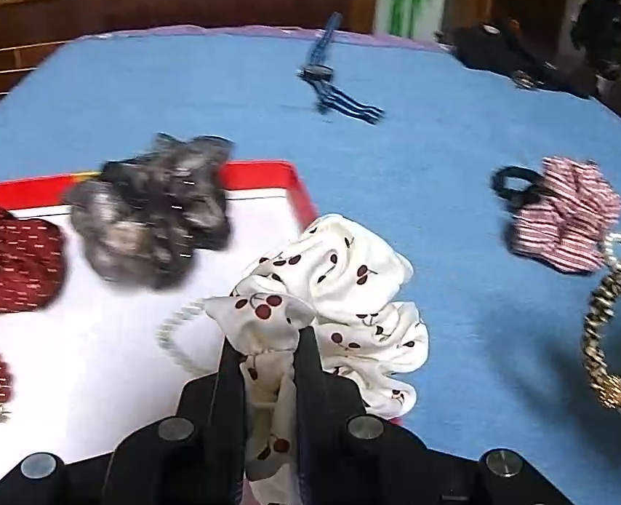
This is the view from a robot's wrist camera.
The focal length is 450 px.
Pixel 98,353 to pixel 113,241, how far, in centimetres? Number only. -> 5.5
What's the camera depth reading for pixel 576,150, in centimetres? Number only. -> 45.4
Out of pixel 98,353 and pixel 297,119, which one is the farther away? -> pixel 297,119
